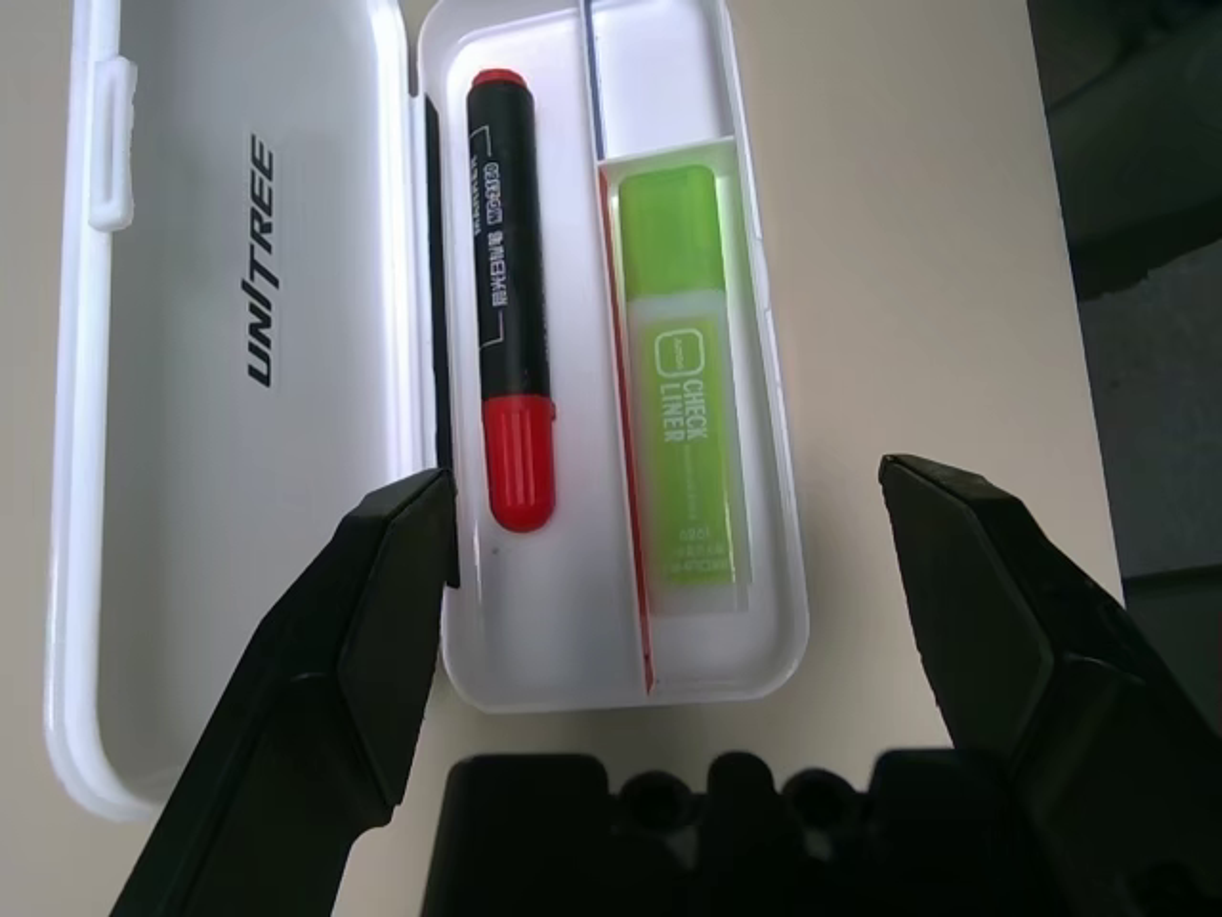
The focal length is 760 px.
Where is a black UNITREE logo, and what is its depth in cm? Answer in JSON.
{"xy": [260, 285], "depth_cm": 14.9}
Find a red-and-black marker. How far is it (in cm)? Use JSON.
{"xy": [520, 411], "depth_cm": 18.2}
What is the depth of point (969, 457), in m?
0.175
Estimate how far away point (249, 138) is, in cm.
15.0
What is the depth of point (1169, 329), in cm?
78.3
